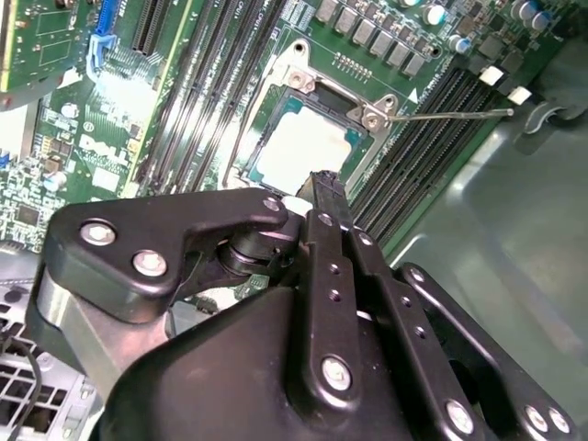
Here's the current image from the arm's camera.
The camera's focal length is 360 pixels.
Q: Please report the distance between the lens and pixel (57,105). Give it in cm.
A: About 18.8 cm.
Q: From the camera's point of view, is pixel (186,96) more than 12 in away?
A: no
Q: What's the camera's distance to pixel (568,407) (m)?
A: Close to 0.126 m.
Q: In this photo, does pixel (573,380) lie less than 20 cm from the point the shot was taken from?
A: yes
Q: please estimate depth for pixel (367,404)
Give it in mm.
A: Close to 68 mm.
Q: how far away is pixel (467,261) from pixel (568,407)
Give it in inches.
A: They're about 3.2 in apart.
